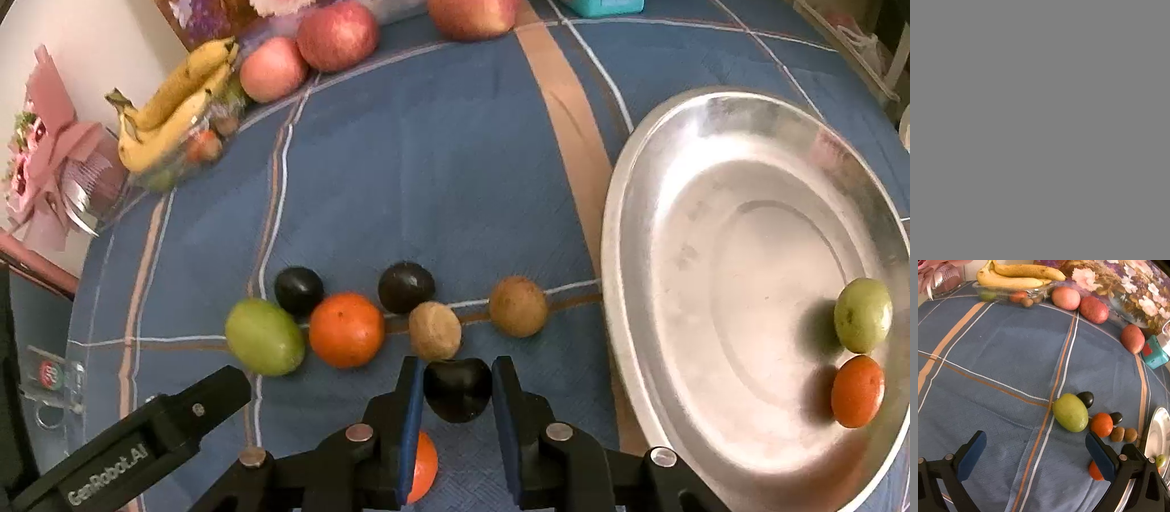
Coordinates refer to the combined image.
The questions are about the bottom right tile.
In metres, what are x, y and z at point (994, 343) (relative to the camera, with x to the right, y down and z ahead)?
(-0.078, -0.070, 0.172)

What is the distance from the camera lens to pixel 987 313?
7.74 inches

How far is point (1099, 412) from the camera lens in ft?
0.550

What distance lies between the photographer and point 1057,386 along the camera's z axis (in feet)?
0.547

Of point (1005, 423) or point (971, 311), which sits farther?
point (971, 311)

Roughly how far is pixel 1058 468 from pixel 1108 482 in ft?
0.350

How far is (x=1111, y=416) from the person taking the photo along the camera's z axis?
0.159 meters

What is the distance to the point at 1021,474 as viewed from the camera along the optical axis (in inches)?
4.51

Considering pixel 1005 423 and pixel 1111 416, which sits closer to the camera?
pixel 1005 423

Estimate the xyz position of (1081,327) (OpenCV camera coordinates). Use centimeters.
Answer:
(8.4, -12.8, 22.9)

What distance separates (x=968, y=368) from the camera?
14.8cm

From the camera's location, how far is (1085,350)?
205 mm

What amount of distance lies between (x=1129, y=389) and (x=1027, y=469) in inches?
9.15

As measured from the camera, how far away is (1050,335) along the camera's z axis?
0.199 m

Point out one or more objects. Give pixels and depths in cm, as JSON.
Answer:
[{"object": "green fruit", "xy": [1070, 412], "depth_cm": 12.6}]

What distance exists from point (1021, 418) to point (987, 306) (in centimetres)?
25.2

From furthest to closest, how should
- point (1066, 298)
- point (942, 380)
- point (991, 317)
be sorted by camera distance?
1. point (1066, 298)
2. point (991, 317)
3. point (942, 380)

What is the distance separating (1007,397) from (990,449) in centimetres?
7.0
